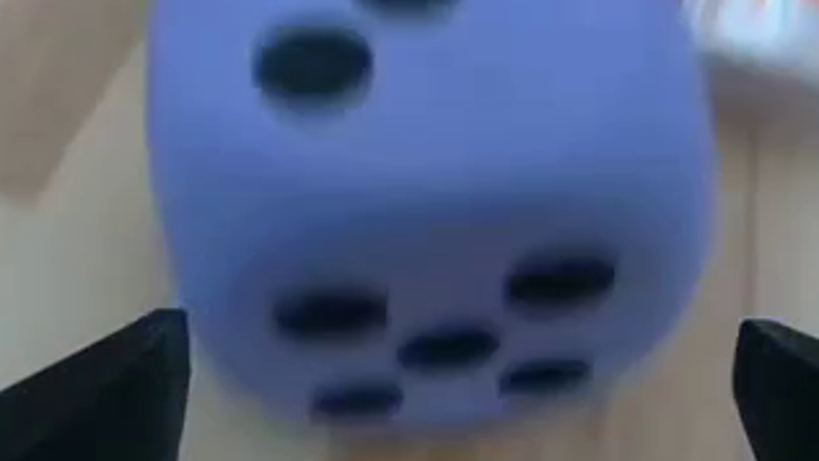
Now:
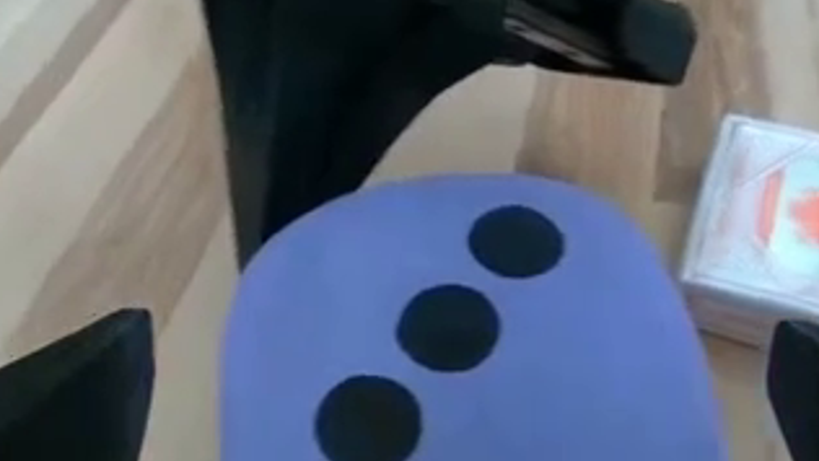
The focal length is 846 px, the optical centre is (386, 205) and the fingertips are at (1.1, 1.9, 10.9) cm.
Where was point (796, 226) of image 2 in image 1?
out of view
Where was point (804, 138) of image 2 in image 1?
out of view
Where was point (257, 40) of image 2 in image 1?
out of view
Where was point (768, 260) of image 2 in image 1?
[767, 17]
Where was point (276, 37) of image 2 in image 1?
out of view
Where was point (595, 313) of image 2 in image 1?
out of view
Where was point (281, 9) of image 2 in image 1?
out of view
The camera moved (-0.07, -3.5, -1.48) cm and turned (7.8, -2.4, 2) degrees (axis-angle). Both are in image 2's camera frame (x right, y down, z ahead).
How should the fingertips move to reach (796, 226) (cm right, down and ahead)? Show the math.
Same point in image 1: out of view, so can't triangulate
Depth: about 22.0 cm
Right of the camera = (x - centre x) * depth / focal length = (796 - 386) * 22.0 / 846 = 10.7 cm
Down from the camera = (y - centre y) * depth / focal length = (226 - 205) * 22.0 / 846 = 0.5 cm
Offset = (right, down, depth) - fingertips = (10.7, 0.5, 22.0) - (1.1, 1.9, 10.9) = (9.6, -1.4, 11.1) cm
Between the fingers? no
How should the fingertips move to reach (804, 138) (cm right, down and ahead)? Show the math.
Same point in image 1: out of view, so can't triangulate
Depth: about 24.1 cm
Right of the camera = (x - centre x) * depth / focal length = (804 - 386) * 24.1 / 846 = 11.9 cm
Down from the camera = (y - centre y) * depth / focal length = (138 - 205) * 24.1 / 846 = -1.9 cm
Offset = (right, down, depth) - fingertips = (11.9, -1.9, 24.1) - (1.1, 1.9, 10.9) = (10.8, -3.8, 13.2) cm
Between the fingers? no
